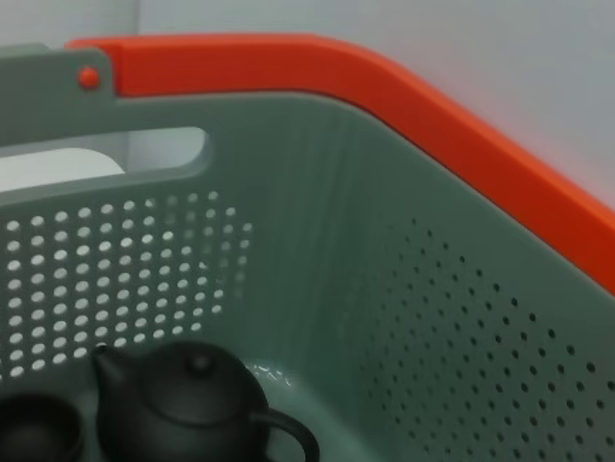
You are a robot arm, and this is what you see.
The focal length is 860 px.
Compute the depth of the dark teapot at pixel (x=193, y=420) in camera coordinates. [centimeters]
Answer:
37.9
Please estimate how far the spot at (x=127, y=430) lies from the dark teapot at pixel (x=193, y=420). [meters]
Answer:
0.032
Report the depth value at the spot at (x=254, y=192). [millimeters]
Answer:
424
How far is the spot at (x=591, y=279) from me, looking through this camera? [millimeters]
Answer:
324
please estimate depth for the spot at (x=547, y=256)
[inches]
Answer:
13.3
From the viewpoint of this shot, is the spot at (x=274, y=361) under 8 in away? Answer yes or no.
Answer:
No
